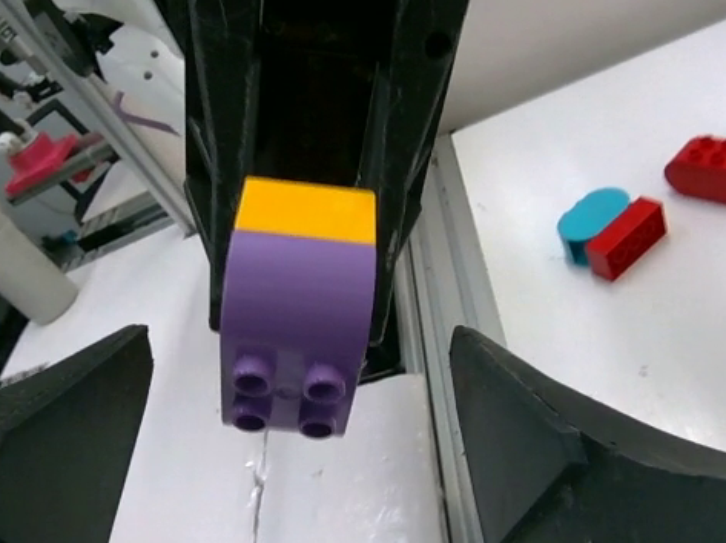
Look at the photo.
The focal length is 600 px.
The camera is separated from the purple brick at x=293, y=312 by 12.6 cm.
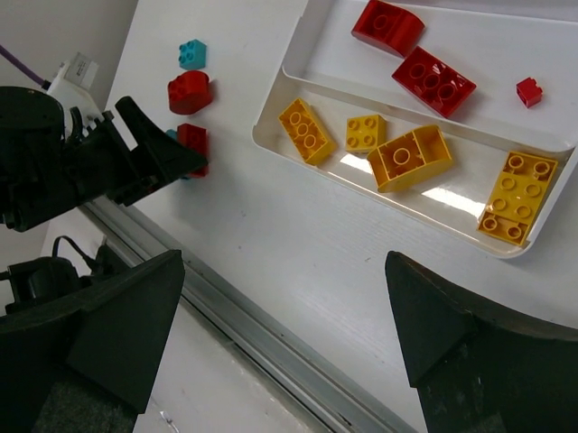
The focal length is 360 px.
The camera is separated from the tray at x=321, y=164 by 36.4 cm.
